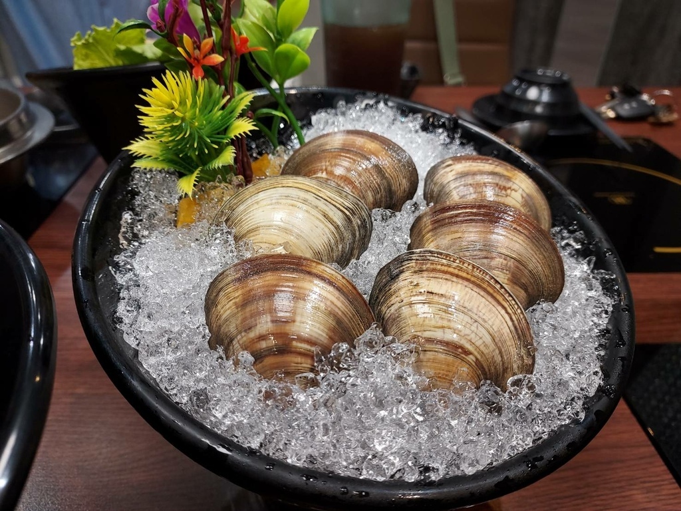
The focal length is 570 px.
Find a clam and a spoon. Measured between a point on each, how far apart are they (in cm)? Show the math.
Clam: at (283, 313), depth ~ 27.6 cm
Spoon: at (524, 134), depth ~ 62.7 cm
Difference in the image plane ~ 28.0 cm
Depth difference = 62.7 - 27.6 = 35.1 cm
Straight-line distance = sqrt(difference in the image plane**2 + depth difference**2) = sqrt(28.0**2 + 35.1**2) = 44.9 cm
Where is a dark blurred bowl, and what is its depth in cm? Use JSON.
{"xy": [102, 101], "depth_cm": 44.3}
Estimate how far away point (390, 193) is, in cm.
38.1
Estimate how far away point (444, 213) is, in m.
0.328
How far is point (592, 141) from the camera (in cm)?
67.4
